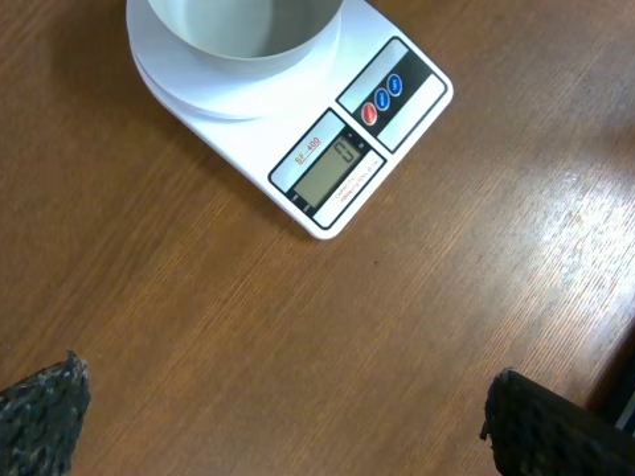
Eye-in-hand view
At what distance from the camera does the spot at pixel [64, 148] appear in centimeters? -> About 29.9 cm.
Depth reading at the spot at pixel [345, 358] in centimeters? -> About 30.3 cm.
At what distance from the camera does the spot at pixel [41, 275] appear in centimeters? -> About 28.6 cm.
How far does the spot at pixel [384, 405] lie from the point of view of this shot in centimeters? -> About 30.2 cm.
For this image, determine the depth of the spot at pixel [434, 312]. Report lengths in centimeters. -> About 31.4 cm.
